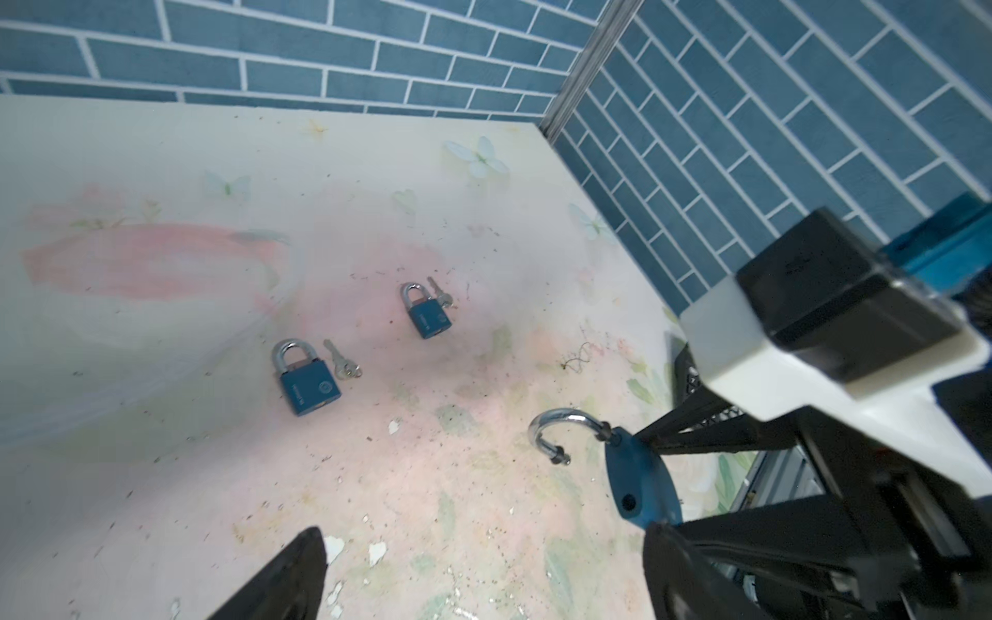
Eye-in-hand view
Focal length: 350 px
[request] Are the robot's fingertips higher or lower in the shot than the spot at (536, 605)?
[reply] higher
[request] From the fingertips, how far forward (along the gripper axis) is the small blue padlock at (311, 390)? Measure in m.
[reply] roughly 0.187 meters
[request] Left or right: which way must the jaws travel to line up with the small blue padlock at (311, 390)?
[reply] left
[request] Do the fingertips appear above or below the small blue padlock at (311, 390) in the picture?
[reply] below
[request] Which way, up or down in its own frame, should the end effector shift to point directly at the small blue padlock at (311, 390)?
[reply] down
